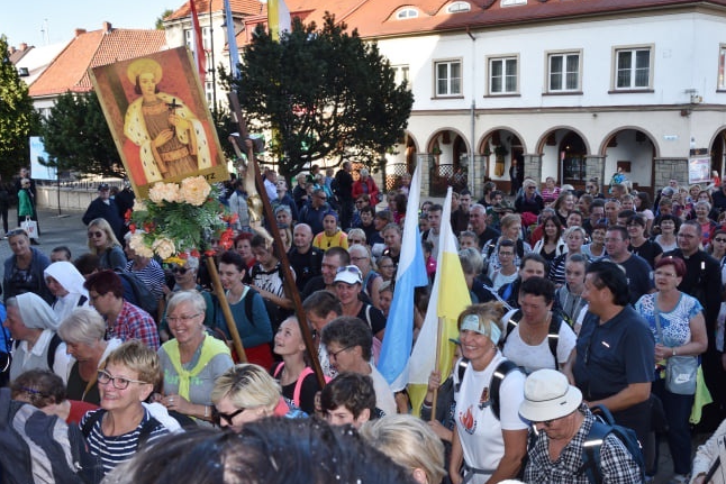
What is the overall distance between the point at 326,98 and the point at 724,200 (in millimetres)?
10915

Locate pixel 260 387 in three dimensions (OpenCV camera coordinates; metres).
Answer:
(-0.50, 0.71, 3.30)

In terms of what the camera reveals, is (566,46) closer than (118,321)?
No

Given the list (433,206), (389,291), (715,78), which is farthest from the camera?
(715,78)

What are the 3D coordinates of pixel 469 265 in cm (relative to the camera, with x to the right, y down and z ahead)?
(98, 22, 621)

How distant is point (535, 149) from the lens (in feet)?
95.6

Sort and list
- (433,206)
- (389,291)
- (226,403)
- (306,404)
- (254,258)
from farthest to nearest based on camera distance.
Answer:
(433,206) → (254,258) → (389,291) → (306,404) → (226,403)

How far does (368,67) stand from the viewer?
19645 mm

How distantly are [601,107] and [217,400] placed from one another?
2659 centimetres

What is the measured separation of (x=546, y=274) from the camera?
679 cm

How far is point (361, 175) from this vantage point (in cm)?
1678

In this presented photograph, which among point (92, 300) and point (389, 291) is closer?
point (92, 300)

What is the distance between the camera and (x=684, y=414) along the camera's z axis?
521 centimetres

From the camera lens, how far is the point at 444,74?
103 ft

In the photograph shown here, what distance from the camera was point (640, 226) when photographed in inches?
306

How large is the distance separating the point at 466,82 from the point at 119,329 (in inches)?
1075

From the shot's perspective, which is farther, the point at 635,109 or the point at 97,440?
the point at 635,109

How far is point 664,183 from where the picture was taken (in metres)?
25.8

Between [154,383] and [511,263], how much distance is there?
14.7 ft

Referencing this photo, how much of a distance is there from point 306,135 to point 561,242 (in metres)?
12.6

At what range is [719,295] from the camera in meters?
6.30

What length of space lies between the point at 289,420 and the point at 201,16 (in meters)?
41.6

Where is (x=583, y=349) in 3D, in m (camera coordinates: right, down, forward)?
(1.45, 0.71, 4.40)
